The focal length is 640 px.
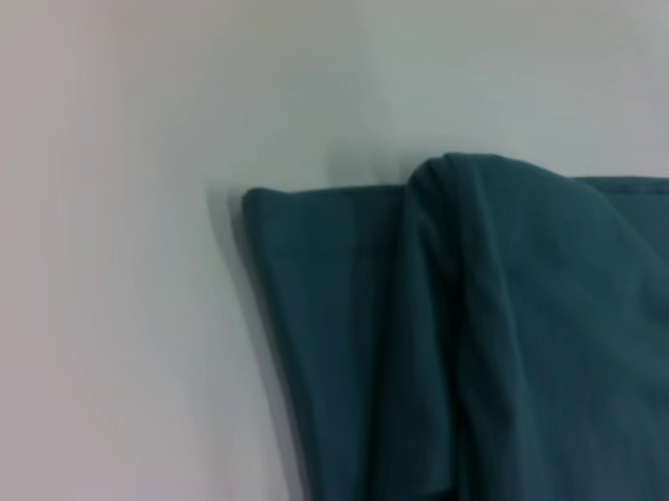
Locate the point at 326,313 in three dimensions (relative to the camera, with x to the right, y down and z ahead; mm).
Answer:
(0, 21, 226)

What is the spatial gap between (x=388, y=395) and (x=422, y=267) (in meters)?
0.051

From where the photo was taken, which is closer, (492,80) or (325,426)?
(325,426)

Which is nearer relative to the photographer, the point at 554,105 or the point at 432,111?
the point at 432,111

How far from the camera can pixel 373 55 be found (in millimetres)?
277

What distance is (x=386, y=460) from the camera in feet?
0.716

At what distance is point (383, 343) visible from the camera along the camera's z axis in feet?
0.773

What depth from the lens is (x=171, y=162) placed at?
8.15 inches

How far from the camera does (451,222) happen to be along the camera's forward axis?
0.819 feet

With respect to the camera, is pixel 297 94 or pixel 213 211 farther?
pixel 297 94

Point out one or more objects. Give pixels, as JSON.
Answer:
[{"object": "shirt", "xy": [481, 344]}]

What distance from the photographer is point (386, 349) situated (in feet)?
0.767

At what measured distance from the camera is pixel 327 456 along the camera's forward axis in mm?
209

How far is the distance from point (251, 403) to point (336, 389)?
31 millimetres

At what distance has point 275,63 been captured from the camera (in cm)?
24.5

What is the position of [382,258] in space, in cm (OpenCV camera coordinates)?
(2.1, 0.1, 24.8)

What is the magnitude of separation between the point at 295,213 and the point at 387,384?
70 millimetres

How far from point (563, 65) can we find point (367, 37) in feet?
0.480
